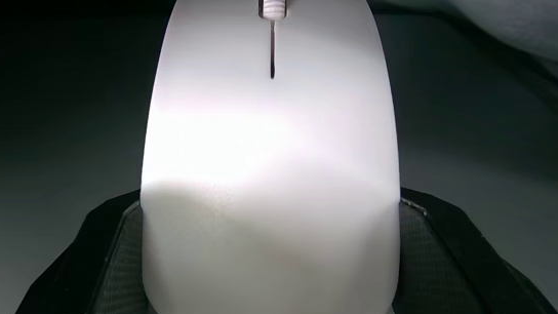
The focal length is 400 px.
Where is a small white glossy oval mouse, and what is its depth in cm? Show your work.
Pixel: (268, 153)
Edges: (143, 162), (398, 162)
Span in the image = 398 - 143 = 255 px
True span ≈ 5.1 cm
Distance from the camera = focal length × true span / span in the image = 400 × 5.1 / 255 = 8.0 cm
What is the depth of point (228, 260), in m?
0.075
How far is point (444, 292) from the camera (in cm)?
6.4
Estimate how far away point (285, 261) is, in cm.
7.4
